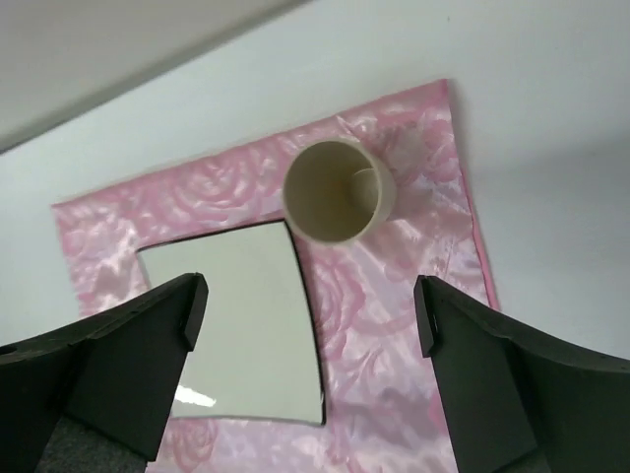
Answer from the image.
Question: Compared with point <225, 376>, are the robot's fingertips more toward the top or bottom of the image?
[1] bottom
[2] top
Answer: [2]

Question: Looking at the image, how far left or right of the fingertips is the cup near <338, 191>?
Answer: Right 0.7 in

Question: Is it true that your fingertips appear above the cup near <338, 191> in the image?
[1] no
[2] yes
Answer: [1]

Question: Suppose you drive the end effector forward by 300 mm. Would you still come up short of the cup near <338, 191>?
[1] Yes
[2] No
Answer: [2]

